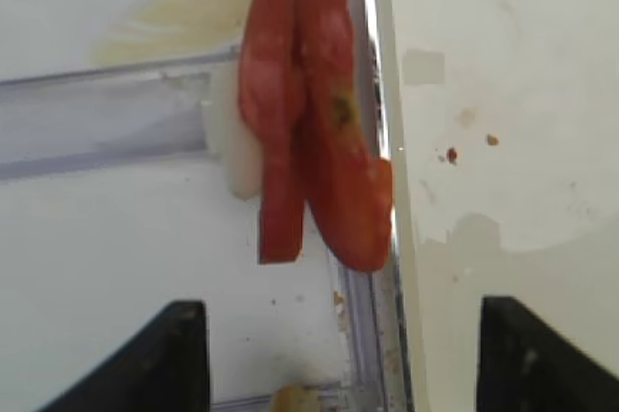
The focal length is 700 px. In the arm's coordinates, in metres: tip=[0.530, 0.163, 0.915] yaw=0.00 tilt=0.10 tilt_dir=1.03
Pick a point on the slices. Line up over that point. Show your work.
Slices: at (311, 114)
Where the gripper would land: (325, 202)
Gap right in the image: about -0.003 m
Gap up in the image: about 0.024 m
Image right, in the arm's axes = (cos(yaw), sin(yaw)) = (cos(0.00), sin(0.00)) = (1.000, 0.000)
Image up, in the arm's axes = (-sin(yaw), cos(yaw)) = (0.000, 1.000)
Move = gap right * image right + gap up * image up = -0.003 * (1.000, 0.000) + 0.024 * (0.000, 1.000) = (-0.003, 0.024) m
New position = tip + move = (0.530, 0.163) + (-0.003, 0.024) = (0.527, 0.187) m
Distance to move = sqrt((-0.003)^2 + 0.024^2) = 0.024 m
Lined up before moving (within 0.02 m)? 0.024 >= 0.02, so no
